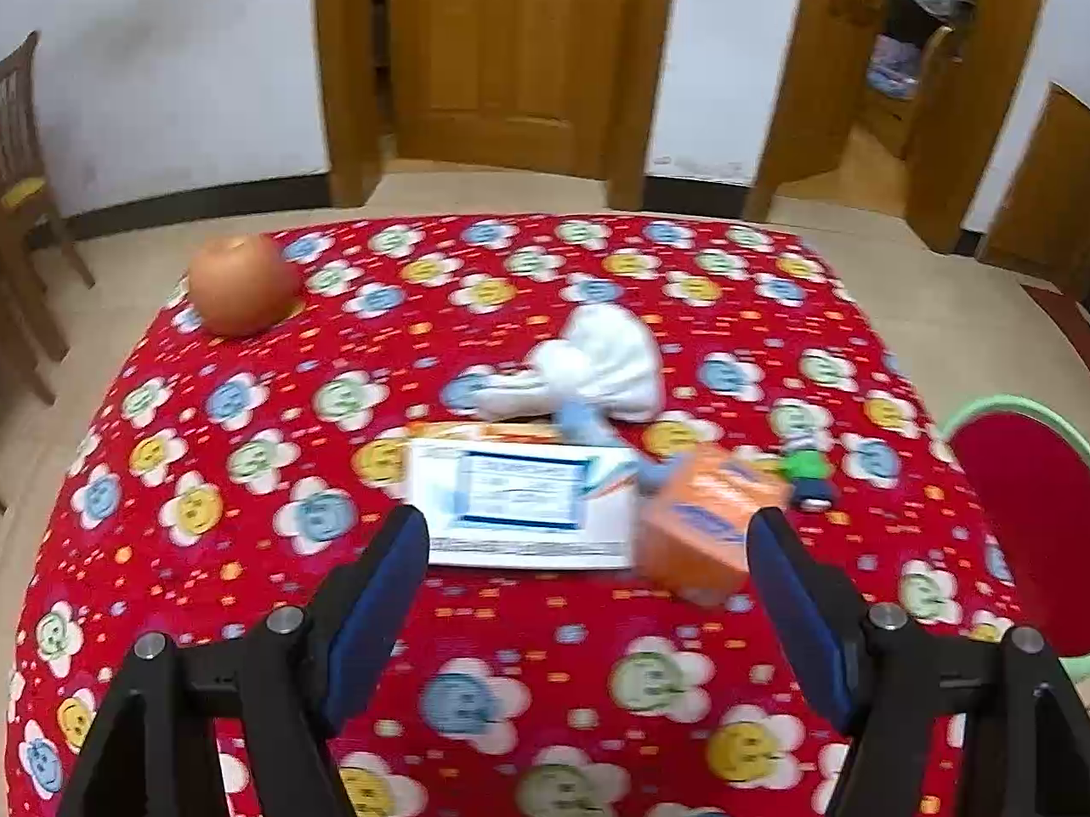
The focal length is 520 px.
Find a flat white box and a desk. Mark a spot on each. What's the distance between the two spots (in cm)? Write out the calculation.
Flat white box: at (526, 513), depth ≈ 19.5 cm
Desk: at (513, 663), depth ≈ 17.8 cm
Offset across the image ≈ 5.8 cm
Depth offset = 19.5 - 17.8 = 1.7 cm
Distance = √(offset across the image² + depth offset²) = √(5.8² + 1.7²) = 6.0 cm
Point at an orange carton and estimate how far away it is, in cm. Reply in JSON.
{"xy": [706, 524], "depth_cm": 18.3}
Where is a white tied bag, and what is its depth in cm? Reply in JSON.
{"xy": [599, 371], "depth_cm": 24.4}
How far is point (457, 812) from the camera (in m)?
0.132
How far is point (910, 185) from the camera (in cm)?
193.1
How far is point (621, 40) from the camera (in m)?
1.323
